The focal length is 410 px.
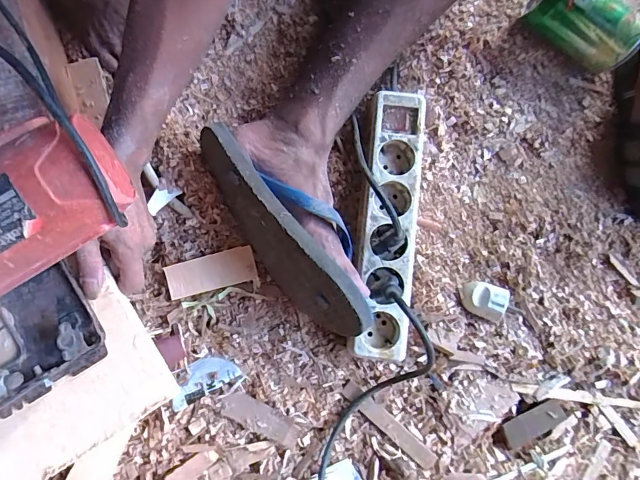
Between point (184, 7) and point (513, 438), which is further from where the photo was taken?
point (513, 438)

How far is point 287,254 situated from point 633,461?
431 millimetres

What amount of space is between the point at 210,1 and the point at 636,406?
58.1cm

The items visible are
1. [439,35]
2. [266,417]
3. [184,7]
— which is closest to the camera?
[184,7]

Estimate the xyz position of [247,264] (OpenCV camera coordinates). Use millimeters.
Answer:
(-79, 26, 443)

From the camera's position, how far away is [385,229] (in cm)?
43.8

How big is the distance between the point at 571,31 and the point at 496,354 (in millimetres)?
374

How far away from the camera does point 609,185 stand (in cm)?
50.4

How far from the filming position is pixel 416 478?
0.439 m

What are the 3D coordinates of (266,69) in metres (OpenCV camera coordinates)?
(-0.064, -0.200, 0.474)

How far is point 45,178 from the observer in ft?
0.827

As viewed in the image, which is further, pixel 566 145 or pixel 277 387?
pixel 566 145

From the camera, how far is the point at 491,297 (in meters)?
0.445

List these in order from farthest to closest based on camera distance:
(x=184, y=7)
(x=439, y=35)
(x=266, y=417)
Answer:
(x=439, y=35), (x=266, y=417), (x=184, y=7)

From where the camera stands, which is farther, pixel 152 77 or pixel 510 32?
pixel 510 32

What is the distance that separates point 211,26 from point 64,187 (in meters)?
0.175

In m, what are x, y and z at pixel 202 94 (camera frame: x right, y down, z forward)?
(-0.138, -0.171, 0.470)

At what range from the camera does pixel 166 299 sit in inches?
17.10

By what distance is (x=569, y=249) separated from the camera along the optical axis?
1.606ft

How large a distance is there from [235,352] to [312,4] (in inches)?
15.81

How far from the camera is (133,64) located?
1.083ft

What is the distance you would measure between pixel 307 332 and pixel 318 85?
0.263 metres

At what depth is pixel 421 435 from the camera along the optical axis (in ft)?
1.514
